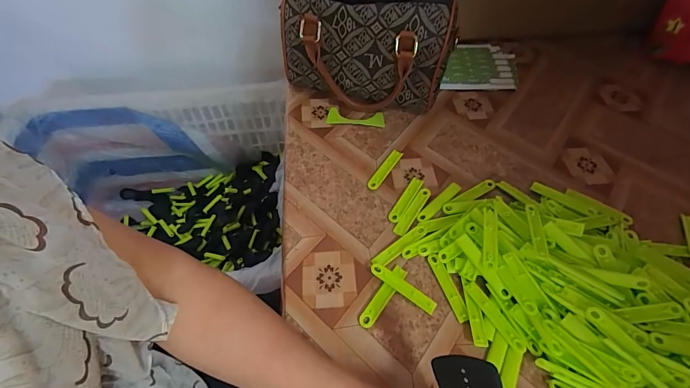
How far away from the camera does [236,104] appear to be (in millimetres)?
1098

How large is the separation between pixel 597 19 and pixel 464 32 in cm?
23.7

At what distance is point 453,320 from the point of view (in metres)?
0.35

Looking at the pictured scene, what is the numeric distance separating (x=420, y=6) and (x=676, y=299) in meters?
0.41

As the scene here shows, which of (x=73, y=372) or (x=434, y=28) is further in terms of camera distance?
(x=434, y=28)

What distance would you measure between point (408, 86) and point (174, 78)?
1.20m

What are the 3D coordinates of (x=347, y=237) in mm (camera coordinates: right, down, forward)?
(3, 51, 410)

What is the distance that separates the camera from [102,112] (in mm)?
1046

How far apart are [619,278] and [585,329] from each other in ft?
0.22

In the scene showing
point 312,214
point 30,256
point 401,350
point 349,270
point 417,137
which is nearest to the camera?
point 30,256

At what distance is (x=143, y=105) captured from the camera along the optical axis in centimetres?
108.6

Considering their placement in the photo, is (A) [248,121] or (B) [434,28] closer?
(B) [434,28]

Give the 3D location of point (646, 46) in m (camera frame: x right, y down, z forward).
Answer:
(0.541, -0.264, 0.621)

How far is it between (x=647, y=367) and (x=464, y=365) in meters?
0.19

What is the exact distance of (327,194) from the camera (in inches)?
17.56

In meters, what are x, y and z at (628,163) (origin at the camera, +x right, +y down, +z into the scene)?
(0.387, -0.041, 0.473)

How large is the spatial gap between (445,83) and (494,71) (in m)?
0.09

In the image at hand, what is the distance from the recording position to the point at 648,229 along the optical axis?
41.8 centimetres

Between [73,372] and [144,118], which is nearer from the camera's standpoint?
[73,372]

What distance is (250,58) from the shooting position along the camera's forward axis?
1.26 meters

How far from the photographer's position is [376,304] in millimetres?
359

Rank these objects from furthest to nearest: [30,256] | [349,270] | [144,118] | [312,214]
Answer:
[144,118]
[312,214]
[349,270]
[30,256]

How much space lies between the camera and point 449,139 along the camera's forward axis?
1.662 feet
